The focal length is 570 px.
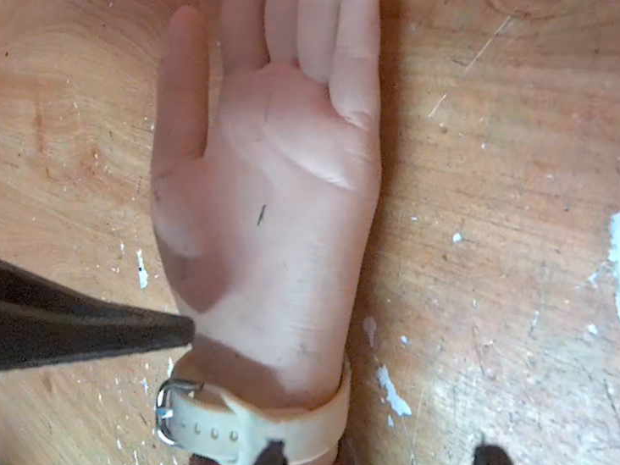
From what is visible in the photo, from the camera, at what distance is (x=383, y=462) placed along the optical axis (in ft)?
0.679

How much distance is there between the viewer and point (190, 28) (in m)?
0.212

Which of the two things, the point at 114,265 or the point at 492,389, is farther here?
the point at 114,265

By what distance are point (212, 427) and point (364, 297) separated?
6.2 centimetres

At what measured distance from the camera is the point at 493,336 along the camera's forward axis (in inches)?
6.58

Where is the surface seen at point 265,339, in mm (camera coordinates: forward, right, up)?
(188, -13, -30)

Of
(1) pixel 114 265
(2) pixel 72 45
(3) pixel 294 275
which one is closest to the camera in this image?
(3) pixel 294 275

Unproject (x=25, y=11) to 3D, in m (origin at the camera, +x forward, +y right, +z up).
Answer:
(0.435, -0.207, 0.155)

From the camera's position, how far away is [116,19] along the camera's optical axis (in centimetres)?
32.8

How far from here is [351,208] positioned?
0.581 feet

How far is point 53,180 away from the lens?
16.39 inches

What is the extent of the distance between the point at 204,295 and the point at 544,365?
0.354 ft

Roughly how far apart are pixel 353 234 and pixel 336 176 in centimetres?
1.8

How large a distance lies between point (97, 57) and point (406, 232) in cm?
24.7

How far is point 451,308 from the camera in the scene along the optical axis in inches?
7.00

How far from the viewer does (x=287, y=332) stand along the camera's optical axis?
0.185 metres

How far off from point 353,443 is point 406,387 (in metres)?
0.036

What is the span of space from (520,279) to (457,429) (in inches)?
2.04

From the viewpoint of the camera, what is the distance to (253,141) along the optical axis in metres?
0.187

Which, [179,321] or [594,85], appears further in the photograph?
[179,321]

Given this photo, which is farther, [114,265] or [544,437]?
[114,265]

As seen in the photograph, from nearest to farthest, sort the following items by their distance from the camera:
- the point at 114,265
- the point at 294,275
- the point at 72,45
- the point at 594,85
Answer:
1. the point at 594,85
2. the point at 294,275
3. the point at 114,265
4. the point at 72,45

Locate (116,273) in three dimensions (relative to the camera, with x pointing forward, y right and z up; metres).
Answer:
(0.356, -0.110, -0.020)
